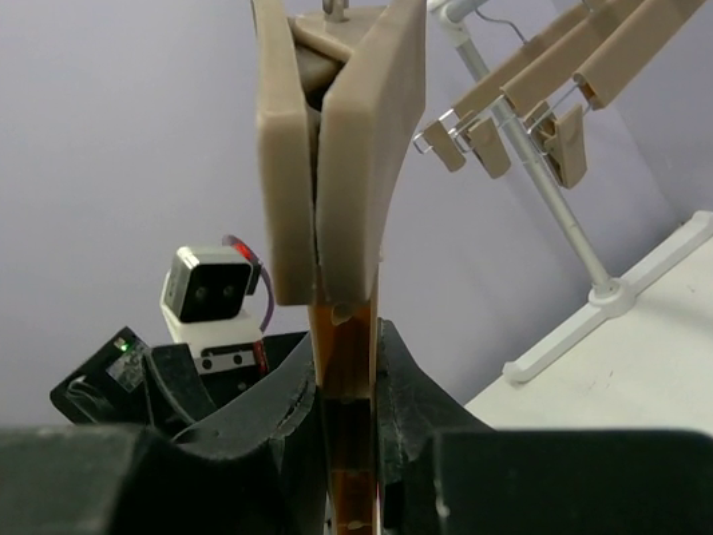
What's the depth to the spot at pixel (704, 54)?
591 millimeters

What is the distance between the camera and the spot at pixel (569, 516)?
30 millimeters

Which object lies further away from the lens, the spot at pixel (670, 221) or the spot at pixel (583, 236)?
the spot at pixel (670, 221)

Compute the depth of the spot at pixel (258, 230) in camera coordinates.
699 millimeters

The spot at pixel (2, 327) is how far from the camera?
673 millimeters

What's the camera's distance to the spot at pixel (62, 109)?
630 millimeters

